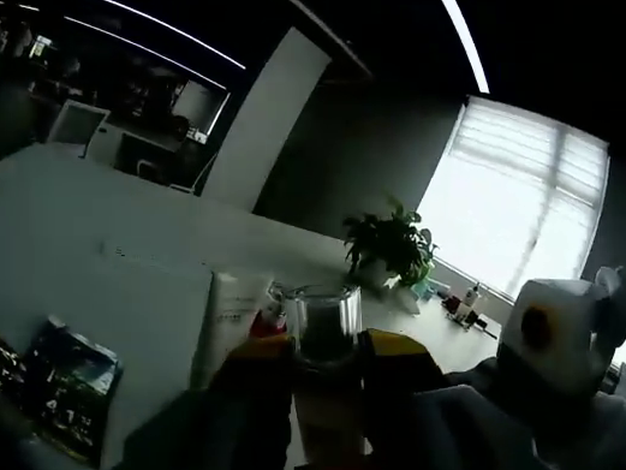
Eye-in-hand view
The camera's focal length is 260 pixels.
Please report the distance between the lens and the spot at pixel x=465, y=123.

approx. 2.17 m

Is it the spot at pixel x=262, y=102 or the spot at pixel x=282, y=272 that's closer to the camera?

the spot at pixel x=282, y=272

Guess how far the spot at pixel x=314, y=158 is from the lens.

approx. 3.38 m

